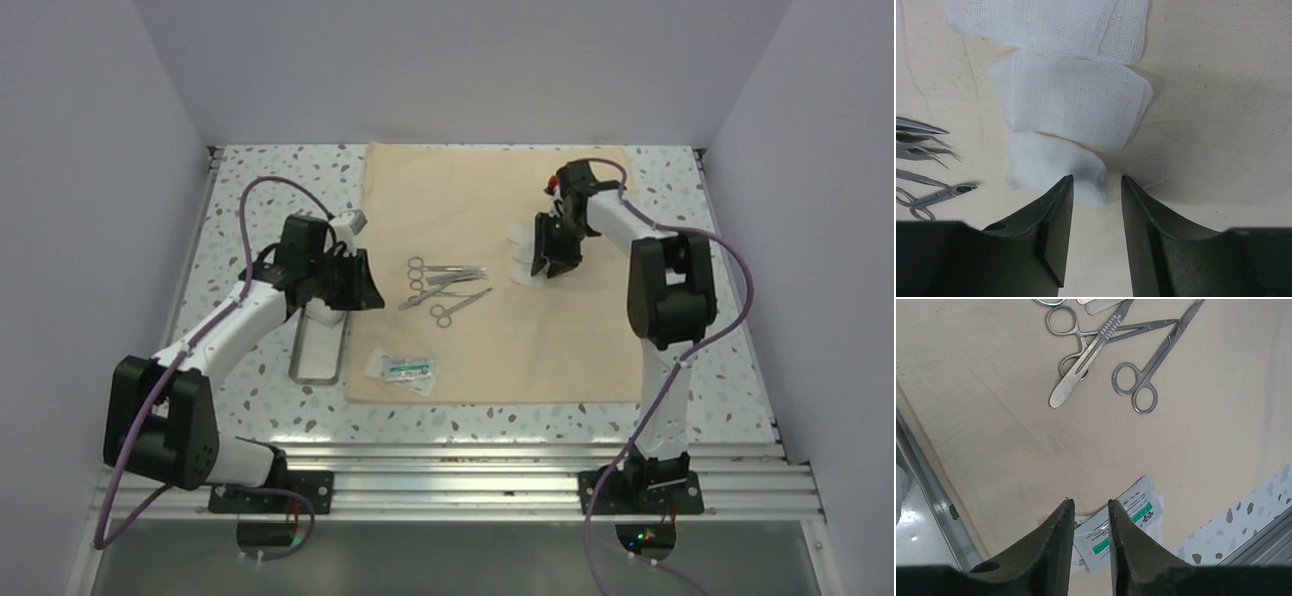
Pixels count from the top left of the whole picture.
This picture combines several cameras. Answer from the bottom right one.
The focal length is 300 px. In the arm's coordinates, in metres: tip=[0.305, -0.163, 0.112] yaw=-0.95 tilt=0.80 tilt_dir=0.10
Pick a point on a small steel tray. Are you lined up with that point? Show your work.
Small steel tray: at (908, 444)
Where the gripper would land if lowered vertically: (1041, 466)
Error right in the image ≈ -0.088 m
Error up in the image ≈ 0.022 m
Image right, in the arm's axes = (cos(yaw), sin(yaw)) = (cos(-0.95), sin(-0.95)) = (0.582, -0.813)
Image up, in the arm's axes = (-sin(yaw), cos(yaw)) = (0.813, 0.582)
Move = error right × image right + error up × image up = -0.088 × (0.582, -0.813) + 0.022 × (0.813, 0.582) = (-0.033, 0.084) m
Target = tip + move = (0.305, -0.163) + (-0.033, 0.084) = (0.272, -0.079) m
Length of the move = √((-0.033)² + 0.084²) = 0.090 m
Lined up (within 0.02 m)? 0.090 ≥ 0.02, so no
